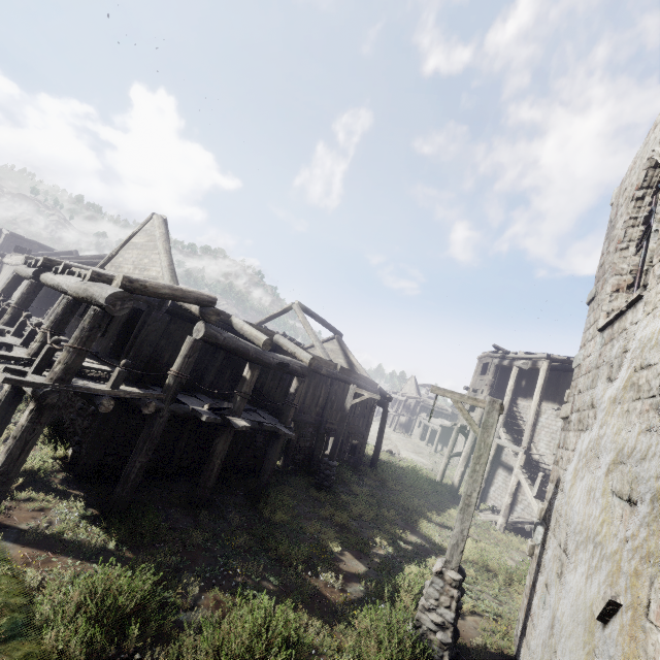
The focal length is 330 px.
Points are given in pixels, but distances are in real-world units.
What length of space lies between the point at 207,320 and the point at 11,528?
226 inches

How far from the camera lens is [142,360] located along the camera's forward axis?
9.92m

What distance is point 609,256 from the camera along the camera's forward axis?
7.69 meters

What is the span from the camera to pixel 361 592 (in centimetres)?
822

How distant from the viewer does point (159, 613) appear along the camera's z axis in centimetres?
573

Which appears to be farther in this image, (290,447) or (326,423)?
(326,423)

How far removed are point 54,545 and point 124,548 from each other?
123 centimetres

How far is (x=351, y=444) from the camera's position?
19.5 m

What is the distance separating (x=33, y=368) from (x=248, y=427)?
5187 millimetres

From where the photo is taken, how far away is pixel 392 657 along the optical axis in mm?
5656

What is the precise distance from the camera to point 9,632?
4293mm

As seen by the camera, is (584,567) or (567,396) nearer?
(584,567)

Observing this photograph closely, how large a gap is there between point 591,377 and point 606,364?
942mm

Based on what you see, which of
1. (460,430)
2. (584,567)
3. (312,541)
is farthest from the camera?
(460,430)

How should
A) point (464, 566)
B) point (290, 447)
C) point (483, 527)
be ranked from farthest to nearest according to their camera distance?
point (483, 527) > point (290, 447) > point (464, 566)

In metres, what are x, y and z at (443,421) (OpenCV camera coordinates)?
(13.15, 10.54, 38.09)

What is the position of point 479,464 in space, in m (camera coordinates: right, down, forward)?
(3.12, 2.82, 6.92)

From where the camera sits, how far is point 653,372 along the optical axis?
3992mm

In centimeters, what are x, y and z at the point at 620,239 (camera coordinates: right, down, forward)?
(609, -189, 692)

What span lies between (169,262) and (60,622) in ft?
32.4

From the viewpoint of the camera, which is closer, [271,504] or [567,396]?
[567,396]

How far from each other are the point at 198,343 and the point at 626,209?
35.2 feet

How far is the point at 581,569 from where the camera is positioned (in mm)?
4590
